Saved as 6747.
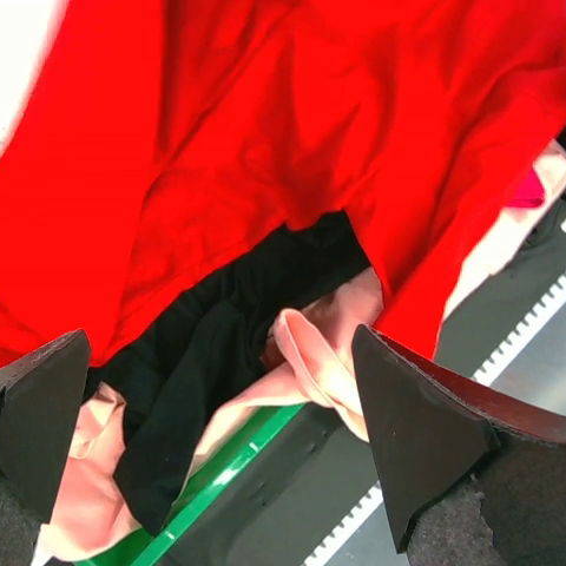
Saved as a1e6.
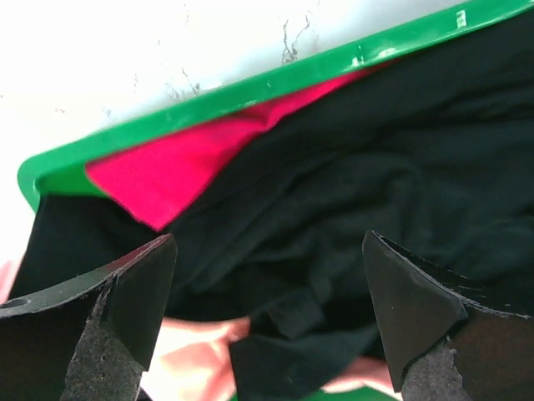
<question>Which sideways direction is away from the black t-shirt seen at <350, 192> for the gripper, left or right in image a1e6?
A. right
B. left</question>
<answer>B</answer>
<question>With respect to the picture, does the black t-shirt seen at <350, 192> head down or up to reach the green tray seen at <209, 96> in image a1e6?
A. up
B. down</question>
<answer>A</answer>
